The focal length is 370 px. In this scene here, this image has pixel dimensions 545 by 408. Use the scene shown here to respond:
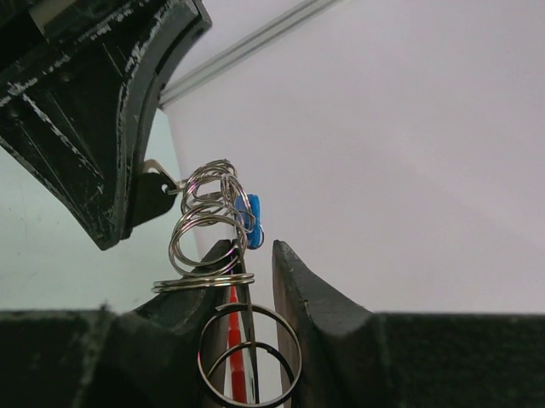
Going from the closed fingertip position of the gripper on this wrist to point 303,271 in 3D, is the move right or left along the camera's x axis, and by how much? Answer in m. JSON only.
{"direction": "right", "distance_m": 0.017}

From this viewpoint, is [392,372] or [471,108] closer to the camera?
[392,372]

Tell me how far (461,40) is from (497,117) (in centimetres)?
16.5

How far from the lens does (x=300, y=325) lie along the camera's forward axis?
0.276 ft

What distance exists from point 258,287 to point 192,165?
0.33 m

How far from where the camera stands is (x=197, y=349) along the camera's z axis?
72 millimetres

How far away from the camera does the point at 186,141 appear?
87.4 cm

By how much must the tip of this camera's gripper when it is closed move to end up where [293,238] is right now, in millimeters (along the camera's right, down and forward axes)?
(48, 50, 574)

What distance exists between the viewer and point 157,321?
67 mm

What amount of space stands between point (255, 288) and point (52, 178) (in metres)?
0.60

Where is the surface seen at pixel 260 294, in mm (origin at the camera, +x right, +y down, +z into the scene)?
(-26, 179, 722)

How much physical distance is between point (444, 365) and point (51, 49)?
0.502 ft

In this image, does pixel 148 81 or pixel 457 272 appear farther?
pixel 457 272

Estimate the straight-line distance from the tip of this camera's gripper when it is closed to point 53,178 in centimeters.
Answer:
9.5

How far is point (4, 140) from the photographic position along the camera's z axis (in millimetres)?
144

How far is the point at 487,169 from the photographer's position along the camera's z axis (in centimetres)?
62.1

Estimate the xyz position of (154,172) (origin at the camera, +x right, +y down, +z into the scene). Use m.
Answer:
(-0.059, -0.016, 0.180)

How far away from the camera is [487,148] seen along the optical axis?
2.059ft

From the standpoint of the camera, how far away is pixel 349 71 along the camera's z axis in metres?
0.75

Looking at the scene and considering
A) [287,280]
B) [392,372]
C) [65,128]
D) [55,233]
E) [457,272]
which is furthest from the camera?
[457,272]

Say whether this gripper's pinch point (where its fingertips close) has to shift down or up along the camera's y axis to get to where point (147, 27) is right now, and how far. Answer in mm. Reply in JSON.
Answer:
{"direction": "up", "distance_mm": 82}

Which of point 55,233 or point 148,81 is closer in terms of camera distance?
point 148,81

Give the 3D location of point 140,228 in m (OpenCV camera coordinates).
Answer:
(-0.238, 0.044, 0.649)

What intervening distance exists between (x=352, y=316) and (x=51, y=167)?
0.14 meters

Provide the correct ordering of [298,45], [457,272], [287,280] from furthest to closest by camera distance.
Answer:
[298,45], [457,272], [287,280]

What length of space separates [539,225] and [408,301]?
228mm

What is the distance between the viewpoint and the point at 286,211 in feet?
2.43
